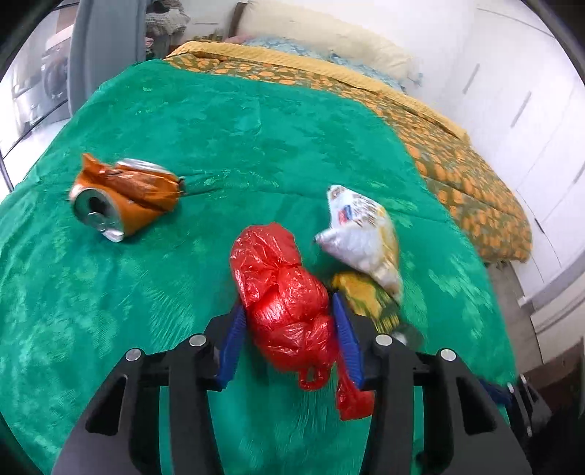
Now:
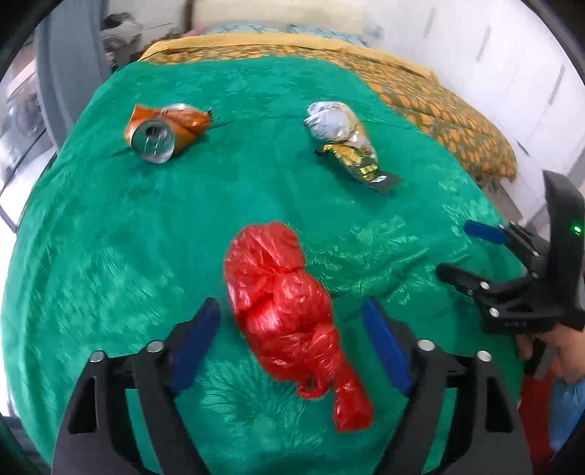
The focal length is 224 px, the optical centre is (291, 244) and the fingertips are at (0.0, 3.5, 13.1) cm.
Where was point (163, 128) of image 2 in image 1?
[108, 202]
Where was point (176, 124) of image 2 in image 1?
[126, 198]
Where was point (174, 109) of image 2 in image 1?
[135, 167]
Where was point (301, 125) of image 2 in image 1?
[312, 215]
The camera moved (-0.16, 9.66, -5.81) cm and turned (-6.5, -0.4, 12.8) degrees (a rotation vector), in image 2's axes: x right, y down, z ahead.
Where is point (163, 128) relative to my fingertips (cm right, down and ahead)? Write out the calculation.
Match in image 1: (108, 202)
Lens distortion: too large to triangulate
Depth by eye: about 16.3 cm
Right of the camera: about -12.0 cm
Down from the camera: about -10.9 cm
Offset = (right, down, depth) - fingertips = (-12.0, -10.9, 16.3) - (0.0, 3.5, 13.1) = (-12.0, -14.4, 3.2) cm
If I closed now, would that point be between the fingertips? no
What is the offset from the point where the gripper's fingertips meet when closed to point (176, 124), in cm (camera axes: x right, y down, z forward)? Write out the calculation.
Match in image 1: (126, 198)
Lens distortion: too large to triangulate
Depth by eye: about 17.3 cm
Right of the camera: about -11.2 cm
Down from the camera: about -11.6 cm
Offset = (right, down, depth) - fingertips = (-11.2, -11.6, 17.3) - (0.0, 3.5, 13.1) = (-11.2, -15.1, 4.2) cm
If I closed now, would that point be between the fingertips? no
